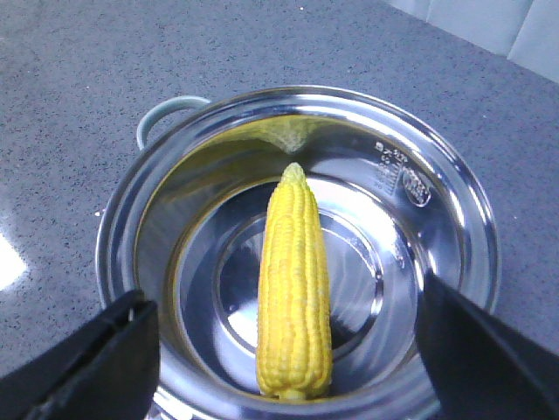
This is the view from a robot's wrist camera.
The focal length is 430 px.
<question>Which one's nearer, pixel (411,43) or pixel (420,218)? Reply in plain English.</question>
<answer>Depth-wise, of pixel (411,43) and pixel (420,218), the nearer is pixel (420,218).</answer>
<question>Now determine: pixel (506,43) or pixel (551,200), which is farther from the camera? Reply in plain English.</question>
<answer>Out of pixel (506,43) and pixel (551,200), the one further from the camera is pixel (506,43).</answer>
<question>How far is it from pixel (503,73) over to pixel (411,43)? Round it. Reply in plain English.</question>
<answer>A string stretched from pixel (503,73) to pixel (411,43) would measure 0.11 m.</answer>
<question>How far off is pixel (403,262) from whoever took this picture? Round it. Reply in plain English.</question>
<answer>From the lens, pixel (403,262) is about 0.33 m away.</answer>
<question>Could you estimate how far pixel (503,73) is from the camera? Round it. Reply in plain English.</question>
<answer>Looking through the camera, pixel (503,73) is about 0.51 m away.</answer>
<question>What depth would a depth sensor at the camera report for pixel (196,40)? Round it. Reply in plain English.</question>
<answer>Pixel (196,40) lies at roughly 0.57 m from the camera.</answer>
